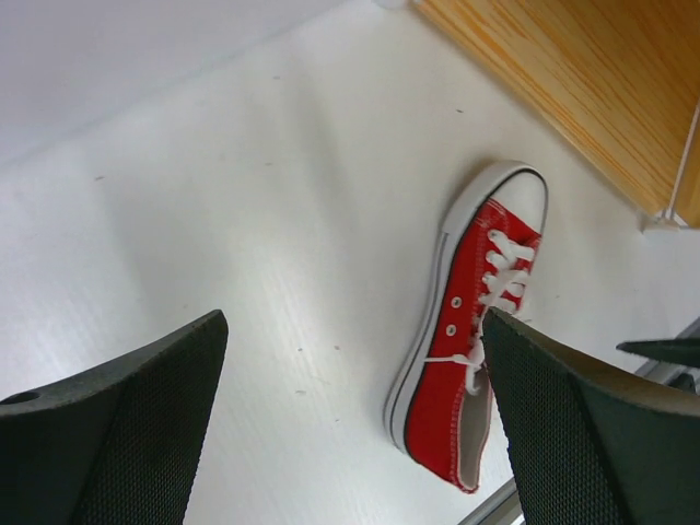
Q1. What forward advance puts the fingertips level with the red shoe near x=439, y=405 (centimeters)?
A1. 3.4

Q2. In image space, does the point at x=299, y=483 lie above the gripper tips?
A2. no

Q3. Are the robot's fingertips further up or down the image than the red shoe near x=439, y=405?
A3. up

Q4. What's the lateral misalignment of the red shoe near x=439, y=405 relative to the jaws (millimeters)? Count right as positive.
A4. 60

